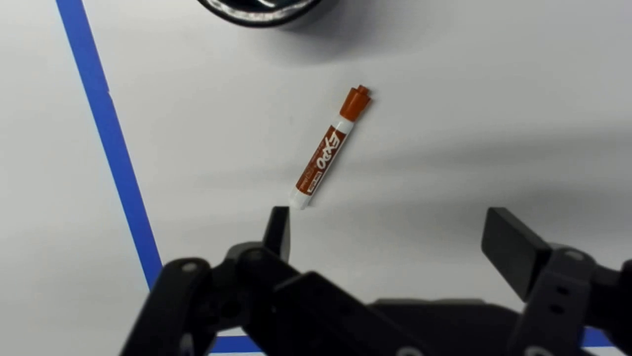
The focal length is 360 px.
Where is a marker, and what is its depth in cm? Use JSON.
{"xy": [358, 99], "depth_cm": 29.4}
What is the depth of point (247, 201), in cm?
34.9
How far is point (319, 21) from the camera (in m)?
0.286
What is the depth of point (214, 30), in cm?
29.8
